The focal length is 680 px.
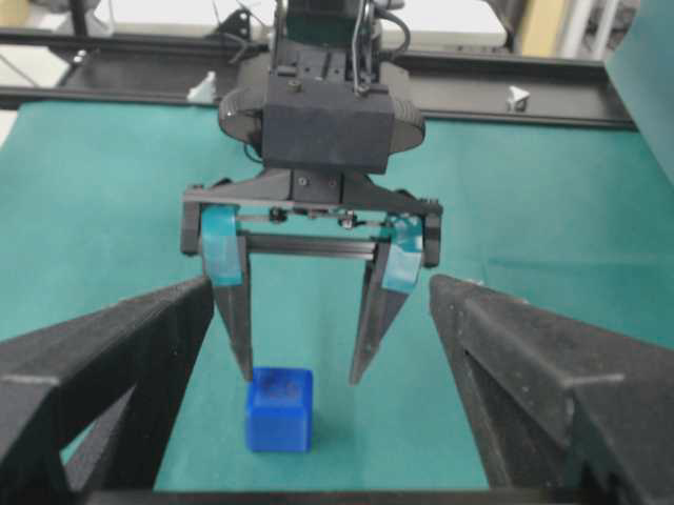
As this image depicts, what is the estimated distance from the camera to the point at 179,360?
0.446ft

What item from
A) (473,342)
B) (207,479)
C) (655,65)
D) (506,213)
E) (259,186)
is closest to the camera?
(473,342)

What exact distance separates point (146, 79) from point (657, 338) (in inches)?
23.45

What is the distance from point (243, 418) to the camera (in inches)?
17.57

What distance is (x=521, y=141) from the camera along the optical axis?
742mm

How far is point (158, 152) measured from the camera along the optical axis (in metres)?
0.671

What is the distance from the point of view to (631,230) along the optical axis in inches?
25.05

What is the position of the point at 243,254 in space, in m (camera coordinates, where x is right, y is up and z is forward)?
(-0.043, 0.004, 0.334)

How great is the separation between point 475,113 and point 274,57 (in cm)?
22.8

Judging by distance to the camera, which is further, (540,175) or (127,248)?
(540,175)

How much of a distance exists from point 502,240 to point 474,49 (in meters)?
0.504

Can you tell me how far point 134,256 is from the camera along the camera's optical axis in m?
0.555

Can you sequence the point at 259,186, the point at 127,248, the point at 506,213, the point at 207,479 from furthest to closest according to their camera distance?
the point at 506,213
the point at 127,248
the point at 207,479
the point at 259,186

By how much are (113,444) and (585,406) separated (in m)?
0.080

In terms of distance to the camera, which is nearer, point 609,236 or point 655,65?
point 609,236

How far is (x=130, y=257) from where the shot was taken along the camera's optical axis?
553 mm

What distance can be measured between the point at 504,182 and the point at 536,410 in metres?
0.607

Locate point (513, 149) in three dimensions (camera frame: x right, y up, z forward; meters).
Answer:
(0.193, 0.120, 0.727)

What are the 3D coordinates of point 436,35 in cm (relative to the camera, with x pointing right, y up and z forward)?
(15.2, 33.1, 99.5)

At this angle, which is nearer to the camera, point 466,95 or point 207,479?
point 207,479

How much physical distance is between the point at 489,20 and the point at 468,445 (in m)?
0.777

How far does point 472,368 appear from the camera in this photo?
0.433 feet

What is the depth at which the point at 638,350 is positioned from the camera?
98 millimetres
